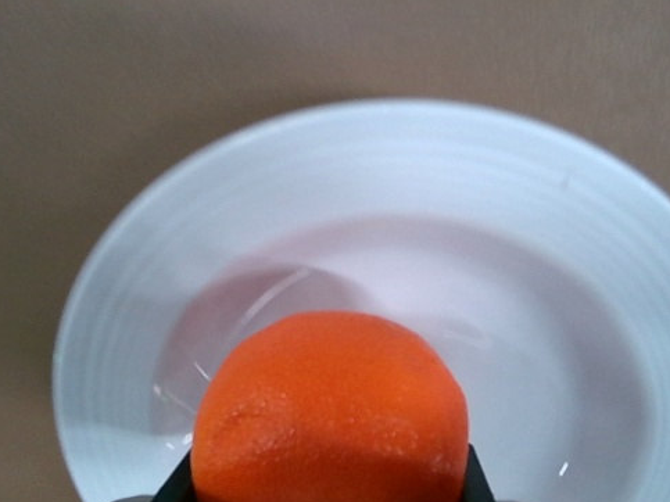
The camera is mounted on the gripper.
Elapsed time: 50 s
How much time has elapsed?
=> 50 seconds have elapsed.
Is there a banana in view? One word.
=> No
does the surface at <568, 254> sit further than 90 mm away from the lens
Format: JSON
=> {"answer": true}
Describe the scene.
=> A bright orange, rounded object, which looks like a citrus fruit, is at the bottom of the view, with dark gripper parts on either side of it. Behind it is a white dish with a ridged rim, resting on a plain brown surface.
Looking at this photo, what's the depth of the surface at <232, 15>? I need it in millimeters. Format: JSON
=> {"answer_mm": 160}
Is the surface at <13, 429> more remote from the camera than the orange @ <329, 443>? Format: JSON
=> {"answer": true}
